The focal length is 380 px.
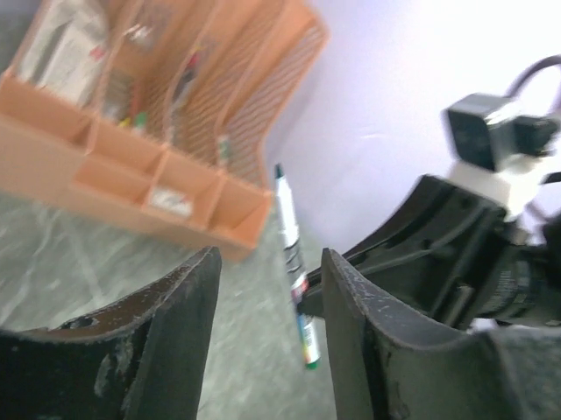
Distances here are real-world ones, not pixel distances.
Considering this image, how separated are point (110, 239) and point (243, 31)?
389 mm

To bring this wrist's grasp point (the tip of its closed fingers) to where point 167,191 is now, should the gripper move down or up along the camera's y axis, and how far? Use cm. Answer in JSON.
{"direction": "up", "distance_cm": 4.2}

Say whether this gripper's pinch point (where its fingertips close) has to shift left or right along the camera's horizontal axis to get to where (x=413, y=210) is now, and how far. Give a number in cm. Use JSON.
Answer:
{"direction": "right", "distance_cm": 9.0}

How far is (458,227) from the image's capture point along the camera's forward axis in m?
0.217

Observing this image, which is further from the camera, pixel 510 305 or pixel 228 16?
pixel 228 16

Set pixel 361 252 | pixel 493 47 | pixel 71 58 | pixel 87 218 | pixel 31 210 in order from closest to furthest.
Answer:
1. pixel 361 252
2. pixel 31 210
3. pixel 87 218
4. pixel 71 58
5. pixel 493 47

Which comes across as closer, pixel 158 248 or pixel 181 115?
pixel 158 248

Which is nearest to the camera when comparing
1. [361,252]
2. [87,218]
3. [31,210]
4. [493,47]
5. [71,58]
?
[361,252]

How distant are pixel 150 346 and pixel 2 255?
34.8cm

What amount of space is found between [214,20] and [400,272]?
20.75 inches

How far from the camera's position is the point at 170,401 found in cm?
8.6

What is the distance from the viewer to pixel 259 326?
50.1 cm

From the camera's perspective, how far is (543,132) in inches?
8.41

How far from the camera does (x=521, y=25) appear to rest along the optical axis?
0.555 meters

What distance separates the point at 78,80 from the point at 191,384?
1.534 feet

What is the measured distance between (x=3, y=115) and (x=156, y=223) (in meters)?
0.182

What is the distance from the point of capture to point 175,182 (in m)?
0.483

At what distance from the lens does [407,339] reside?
0.061 m

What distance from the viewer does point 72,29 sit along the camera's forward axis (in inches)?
18.27

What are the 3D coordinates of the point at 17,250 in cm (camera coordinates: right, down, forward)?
(-24.4, 3.8, 35.1)

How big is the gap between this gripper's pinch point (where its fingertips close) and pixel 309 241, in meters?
0.584

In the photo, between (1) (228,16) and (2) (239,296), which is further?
(1) (228,16)

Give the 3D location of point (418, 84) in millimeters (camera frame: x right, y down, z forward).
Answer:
(232, -211, 632)

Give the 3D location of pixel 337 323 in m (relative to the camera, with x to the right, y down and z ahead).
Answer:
(0.015, 0.031, 0.101)

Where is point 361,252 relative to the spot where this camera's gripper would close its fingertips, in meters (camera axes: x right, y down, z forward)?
(0.055, 0.008, 0.087)

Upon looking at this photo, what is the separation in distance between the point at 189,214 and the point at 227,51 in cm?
30.7

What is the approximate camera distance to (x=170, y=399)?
3.40 inches
